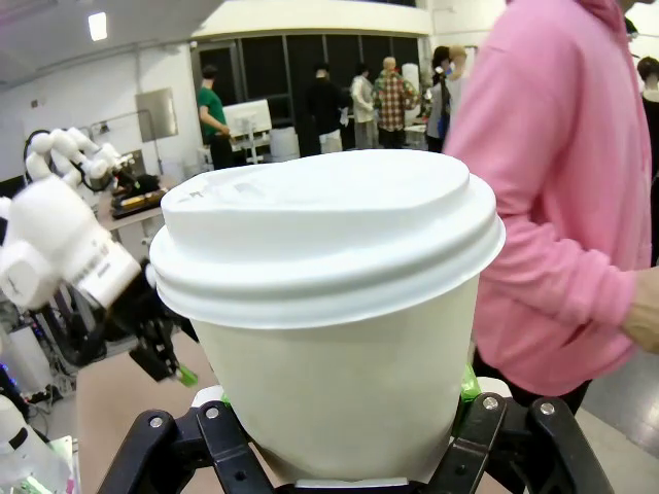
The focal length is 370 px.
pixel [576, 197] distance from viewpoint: 0.40 m
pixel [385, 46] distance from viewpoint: 6.68 m
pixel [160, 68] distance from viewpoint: 5.19 m
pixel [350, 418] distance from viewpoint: 0.08 m
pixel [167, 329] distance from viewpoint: 0.46 m
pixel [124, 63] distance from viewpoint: 4.83 m
